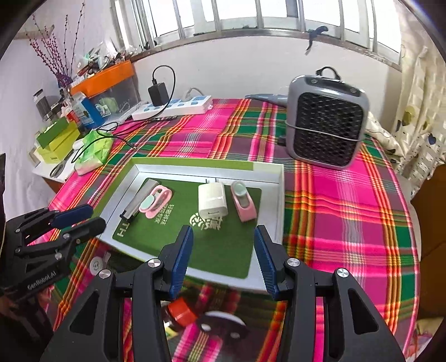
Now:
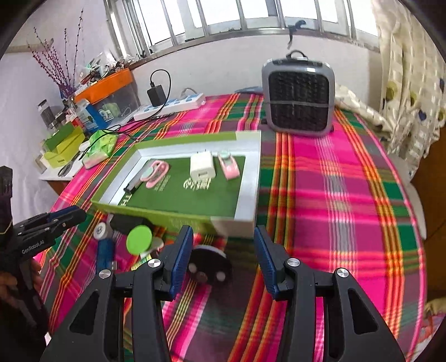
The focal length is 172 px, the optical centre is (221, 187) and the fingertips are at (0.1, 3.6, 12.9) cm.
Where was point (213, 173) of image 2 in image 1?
[226, 210]
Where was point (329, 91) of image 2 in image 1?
[362, 123]
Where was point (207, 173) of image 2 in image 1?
[219, 212]
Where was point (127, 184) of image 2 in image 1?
[124, 210]
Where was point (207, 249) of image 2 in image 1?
[222, 317]
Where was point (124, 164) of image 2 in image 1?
[120, 182]
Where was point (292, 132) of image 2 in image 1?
[313, 162]
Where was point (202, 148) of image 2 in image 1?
[211, 173]
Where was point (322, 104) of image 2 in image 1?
[352, 137]
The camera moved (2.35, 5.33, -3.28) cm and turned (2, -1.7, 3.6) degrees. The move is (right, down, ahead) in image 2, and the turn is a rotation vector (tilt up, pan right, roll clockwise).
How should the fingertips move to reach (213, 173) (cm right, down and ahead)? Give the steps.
Match in image 1: (226, 210)
Lens distortion: small
With the camera's turn undone = (226, 210) rotated by (-2, 1.7, -3.6) degrees = (233, 216)
Shift in y = 216 - 173 = 43 px
Pixels from centre = 216 - 187 = 29 px
Depth = (focal length × move down - pixels from centre × move ahead) / shift = (172 × 5.33 - 29 × (-3.28)) / 43 = (916.76 - (-95.12)) / 43 = 1011.88 / 43 = 23.5 cm
Right of the camera = (x - centre x) × depth / focal length = (213 - 221) × 23.5 / 172 = -1.1 cm
Down from the camera = (y - centre y) × depth / focal length = (173 - 187) × 23.5 / 172 = -1.9 cm
Offset = (right, down, depth) - fingertips = (-1.1, -1.9, 23.5) - (0.1, 3.6, 12.9) = (-1.2, -5.5, 10.6) cm
If I closed now, would that point be between the fingertips? no
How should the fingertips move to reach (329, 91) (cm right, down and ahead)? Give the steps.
Match in image 1: (362, 123)
Lens distortion: too large to triangulate
Depth by eye ≈ 18.4 cm
Right of the camera ≈ 15.7 cm
Down from the camera ≈ -14.0 cm
Offset = (right, down, depth) - fingertips = (15.7, -14.0, 18.4) - (0.1, 3.6, 12.9) = (15.6, -17.6, 5.5) cm
If I closed now, would that point be between the fingertips? no
